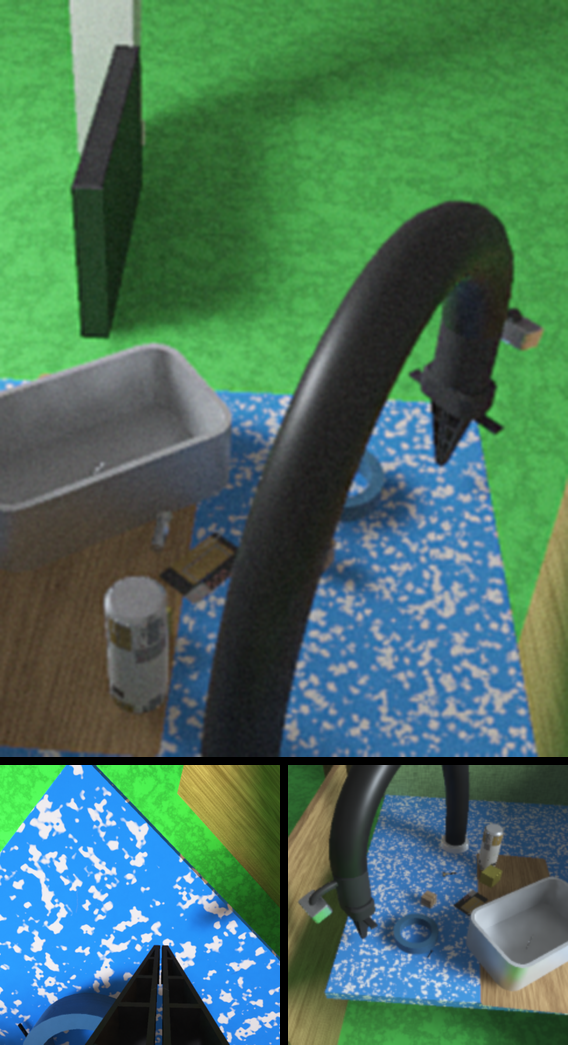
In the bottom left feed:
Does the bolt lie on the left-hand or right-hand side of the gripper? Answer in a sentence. Horizontally, the bolt is offset from the gripper to the left.
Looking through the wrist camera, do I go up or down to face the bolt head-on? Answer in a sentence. For the jaws to point directly at the bolt, the camera frame direction is down.
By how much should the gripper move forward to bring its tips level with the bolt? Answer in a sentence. The approach-axis offset between the TCP and the bolt is 1.9 cm.
